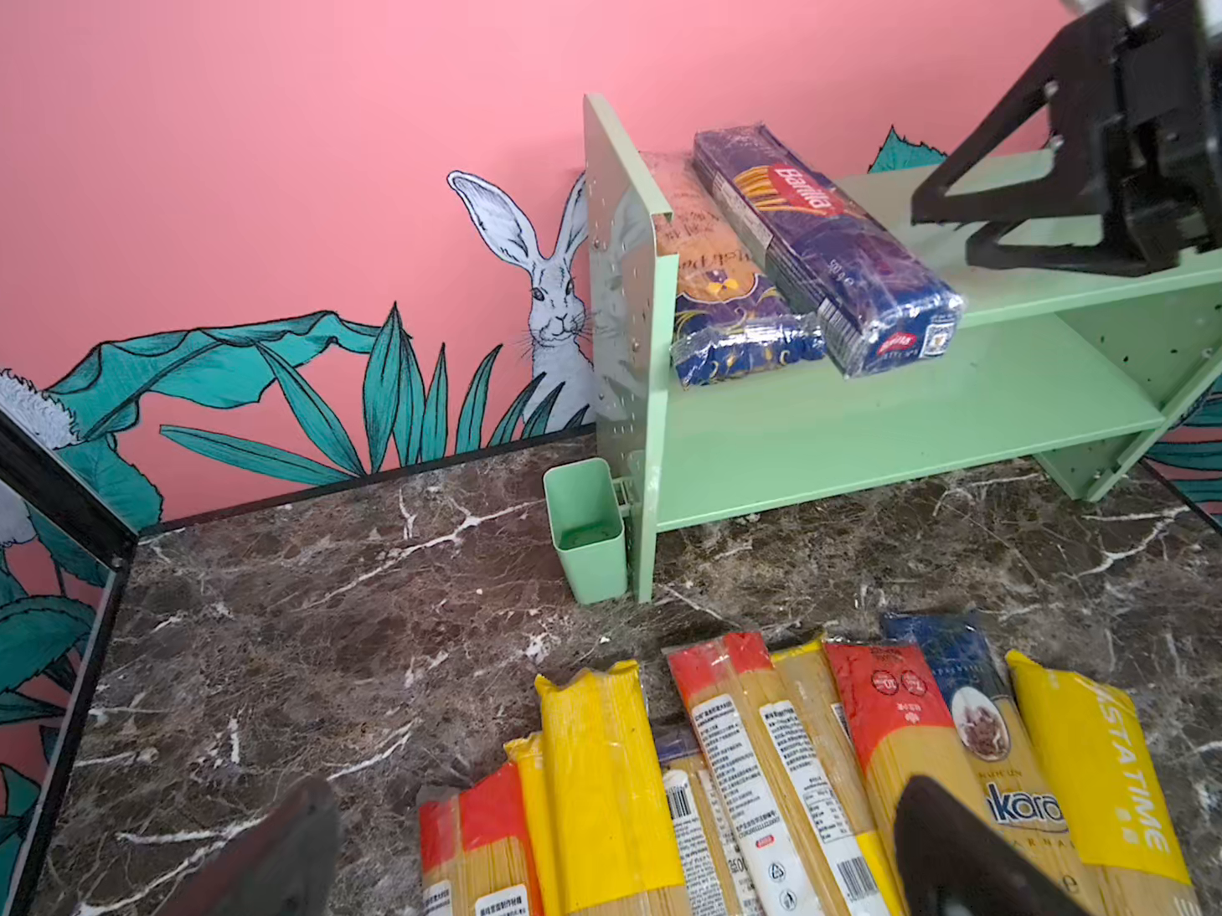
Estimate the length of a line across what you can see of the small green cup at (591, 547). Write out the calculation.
Actual size ~ 12.3 cm
Opposite edges: (571, 463), (604, 599)
Apparent size = sqrt((604 - 571)**2 + (599 - 463)**2) = 140 px
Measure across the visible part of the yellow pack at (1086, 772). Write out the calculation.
Actual size ~ 8.1 cm
Opposite edges: (1051, 784), (1148, 752)
Apparent size = sqrt((1148 - 1051)**2 + (784 - 752)**2) = 102 px
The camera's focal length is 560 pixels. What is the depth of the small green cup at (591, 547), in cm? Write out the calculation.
Depth = focal length * actual size / apparent size = 560 * 12.3 / 140 = 49.2 cm
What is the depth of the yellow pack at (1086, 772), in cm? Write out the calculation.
Depth = focal length * actual size / apparent size = 560 * 8.1 / 102 = 44.5 cm
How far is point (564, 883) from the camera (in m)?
0.379
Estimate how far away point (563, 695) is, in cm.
45.2
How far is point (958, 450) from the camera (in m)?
0.497
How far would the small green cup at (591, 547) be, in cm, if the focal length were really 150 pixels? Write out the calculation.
Depth = focal length * actual size / apparent size = 150 * 12.3 / 140 = 13.2 cm
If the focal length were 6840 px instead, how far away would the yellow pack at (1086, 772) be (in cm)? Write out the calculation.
Depth = focal length * actual size / apparent size = 6840 * 8.1 / 102 = 543.2 cm
